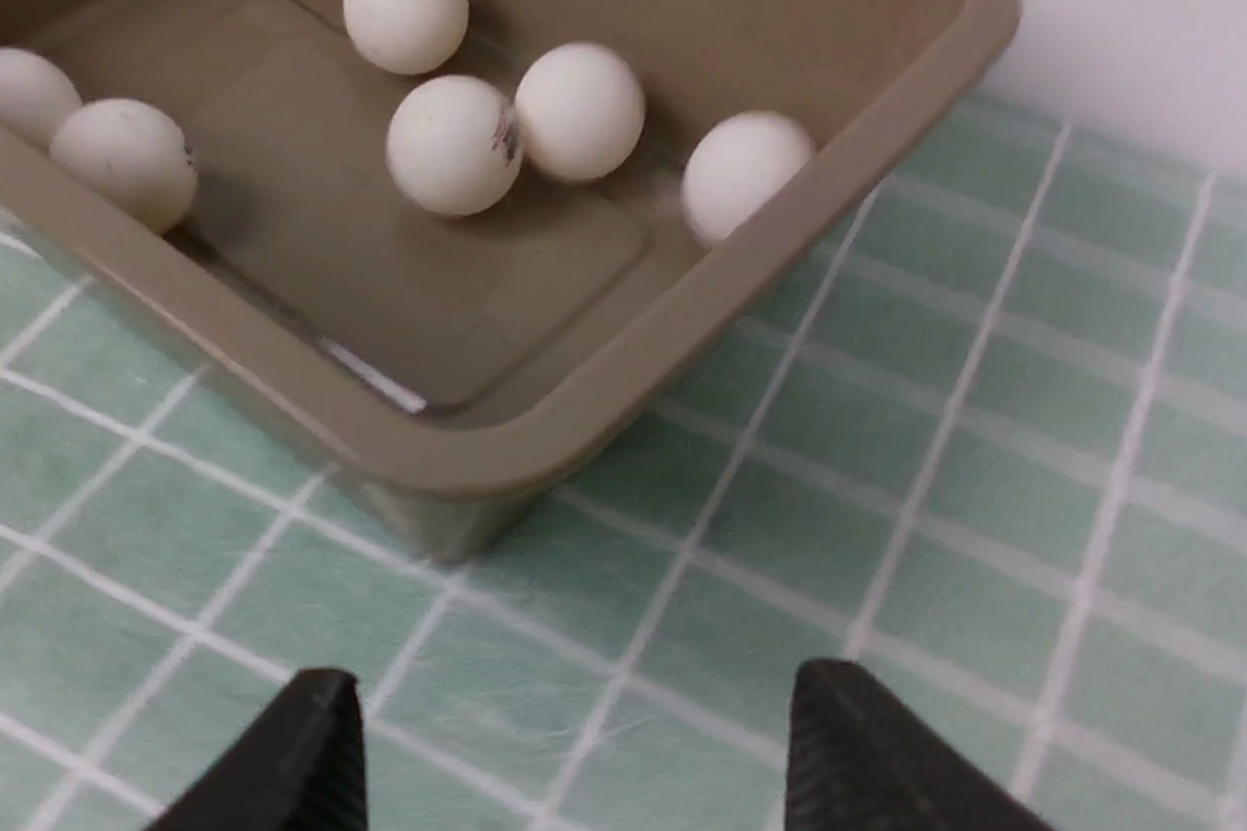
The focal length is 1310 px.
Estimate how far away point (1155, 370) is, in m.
0.41
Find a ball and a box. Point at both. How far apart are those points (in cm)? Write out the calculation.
Ball: at (454, 133), depth: about 38.7 cm
Box: at (447, 350), depth: about 38.6 cm
Difference across the image: about 6.4 cm
Depth difference = 38.7 - 38.6 = 0.1 cm
Straight-line distance = sqrt(difference across the image^2 + depth difference^2) = sqrt(6.4^2 + 0.1^2) = 6.4 cm
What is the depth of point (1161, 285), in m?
0.43
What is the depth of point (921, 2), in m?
0.36
